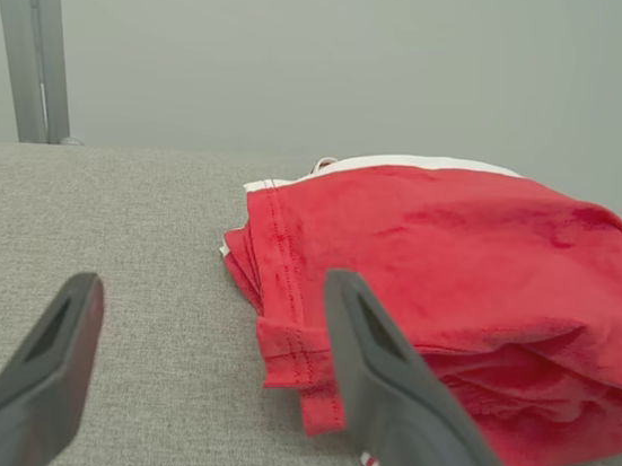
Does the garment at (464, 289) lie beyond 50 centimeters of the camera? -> No
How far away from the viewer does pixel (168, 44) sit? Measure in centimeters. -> ~65.0 centimeters
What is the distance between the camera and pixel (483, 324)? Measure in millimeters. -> ~201 millimeters
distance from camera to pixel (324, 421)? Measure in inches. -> ~8.2 inches
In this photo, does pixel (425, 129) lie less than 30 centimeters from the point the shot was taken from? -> No
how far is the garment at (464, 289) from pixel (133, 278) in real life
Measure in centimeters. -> ~15.9 centimeters
